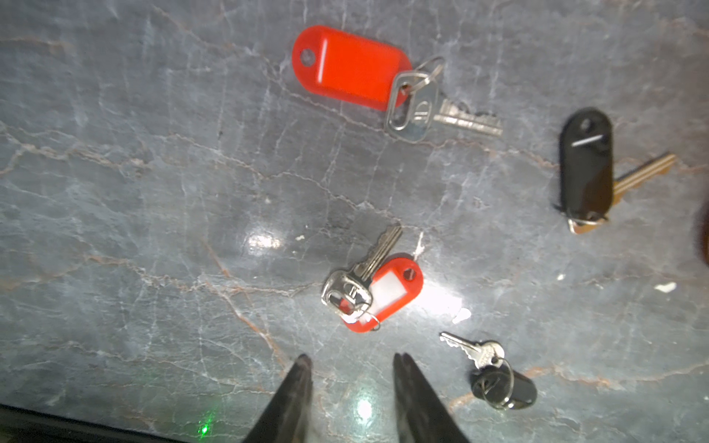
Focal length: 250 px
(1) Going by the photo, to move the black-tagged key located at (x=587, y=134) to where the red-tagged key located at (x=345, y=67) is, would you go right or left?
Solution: left
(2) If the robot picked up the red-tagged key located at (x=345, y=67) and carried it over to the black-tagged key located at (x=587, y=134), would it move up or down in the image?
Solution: down
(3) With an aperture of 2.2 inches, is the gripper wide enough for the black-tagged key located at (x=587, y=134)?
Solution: yes
